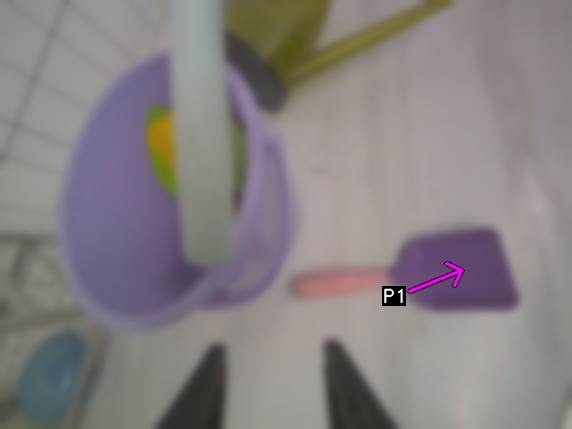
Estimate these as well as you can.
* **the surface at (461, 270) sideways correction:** Right: 0.187 m.
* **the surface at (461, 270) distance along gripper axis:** 0.122 m.
